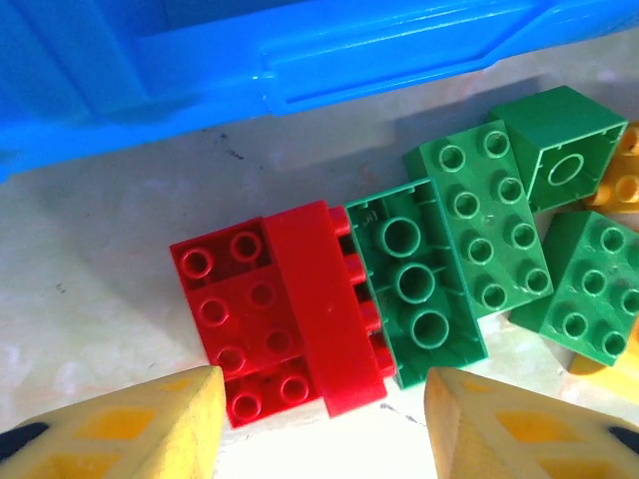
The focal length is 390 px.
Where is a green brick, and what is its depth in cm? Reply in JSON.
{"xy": [591, 251], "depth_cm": 13.6}
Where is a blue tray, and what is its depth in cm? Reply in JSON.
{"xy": [103, 75], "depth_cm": 8.0}
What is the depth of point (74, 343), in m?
0.141
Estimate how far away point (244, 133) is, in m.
0.145
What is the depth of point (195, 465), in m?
0.075
